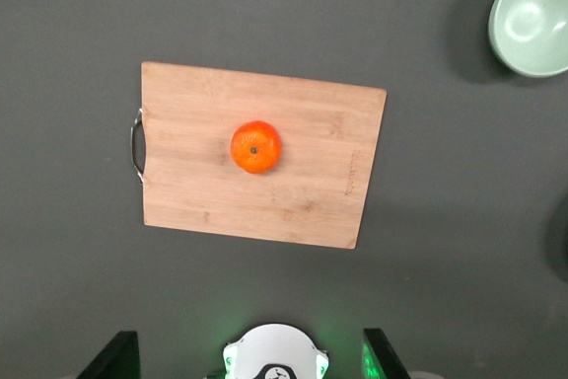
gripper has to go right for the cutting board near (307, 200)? Yes
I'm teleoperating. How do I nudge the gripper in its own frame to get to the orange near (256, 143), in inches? 0.6 left, 4.6 up and 13.1 forward
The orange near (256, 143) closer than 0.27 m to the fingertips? No
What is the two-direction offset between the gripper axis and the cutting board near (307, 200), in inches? 2.2 right and 1.5 up
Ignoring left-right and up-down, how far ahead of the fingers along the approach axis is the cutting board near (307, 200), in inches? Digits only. 16.2
